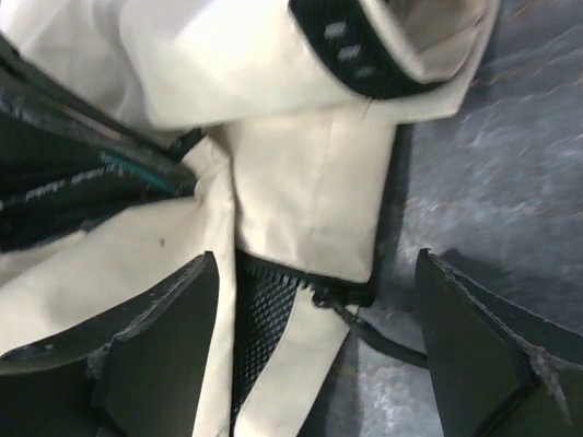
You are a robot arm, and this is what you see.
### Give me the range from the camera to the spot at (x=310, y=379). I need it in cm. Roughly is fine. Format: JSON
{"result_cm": 16}

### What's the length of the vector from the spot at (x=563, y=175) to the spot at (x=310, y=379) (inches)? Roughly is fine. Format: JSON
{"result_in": 4}

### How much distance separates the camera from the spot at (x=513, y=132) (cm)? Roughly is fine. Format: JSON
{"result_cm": 14}

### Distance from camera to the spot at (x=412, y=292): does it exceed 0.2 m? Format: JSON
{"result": false}

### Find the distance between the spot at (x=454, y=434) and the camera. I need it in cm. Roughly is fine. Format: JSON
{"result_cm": 11}

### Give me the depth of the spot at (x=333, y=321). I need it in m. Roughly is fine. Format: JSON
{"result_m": 0.17}

